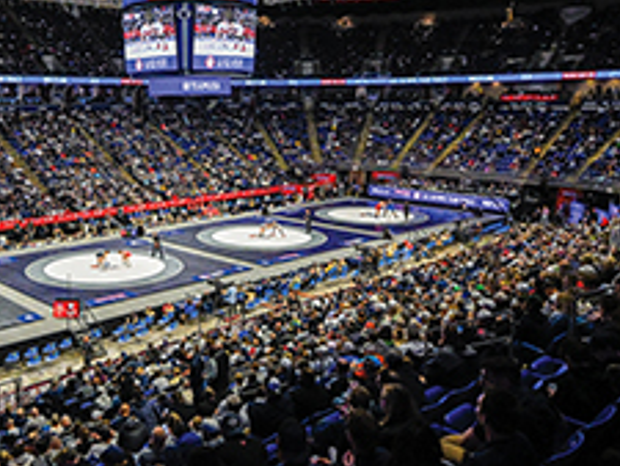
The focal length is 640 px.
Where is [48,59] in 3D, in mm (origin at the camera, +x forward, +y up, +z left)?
(39750, 11523, 17467)

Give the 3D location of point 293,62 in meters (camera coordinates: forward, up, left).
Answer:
(54.35, 14.34, 1.89)

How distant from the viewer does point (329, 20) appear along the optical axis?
186ft

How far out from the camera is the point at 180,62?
81.0 ft

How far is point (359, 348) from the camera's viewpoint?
1079 cm

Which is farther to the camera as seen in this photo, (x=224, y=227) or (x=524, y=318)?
(x=224, y=227)

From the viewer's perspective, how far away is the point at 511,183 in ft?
137

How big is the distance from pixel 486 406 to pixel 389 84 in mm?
50420

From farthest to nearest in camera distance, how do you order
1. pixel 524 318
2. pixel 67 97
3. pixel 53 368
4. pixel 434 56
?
pixel 434 56 → pixel 67 97 → pixel 53 368 → pixel 524 318

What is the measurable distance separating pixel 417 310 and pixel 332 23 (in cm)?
4697

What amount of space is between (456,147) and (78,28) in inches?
1088

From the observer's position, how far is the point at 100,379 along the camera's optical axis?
1234 cm

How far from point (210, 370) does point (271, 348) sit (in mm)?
1378

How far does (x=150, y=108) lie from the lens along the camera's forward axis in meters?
45.8

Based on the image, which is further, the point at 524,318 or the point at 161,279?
the point at 161,279

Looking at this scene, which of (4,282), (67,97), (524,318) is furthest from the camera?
(67,97)

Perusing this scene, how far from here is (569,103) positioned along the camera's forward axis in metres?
46.2

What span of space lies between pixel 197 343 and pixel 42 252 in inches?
600

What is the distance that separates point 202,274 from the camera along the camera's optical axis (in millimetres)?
23712

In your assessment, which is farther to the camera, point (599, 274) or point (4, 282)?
point (4, 282)

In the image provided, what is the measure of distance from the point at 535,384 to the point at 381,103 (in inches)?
1925

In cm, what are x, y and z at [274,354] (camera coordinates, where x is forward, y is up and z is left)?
(1229, -227, 80)

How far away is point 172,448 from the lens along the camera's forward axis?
678 centimetres
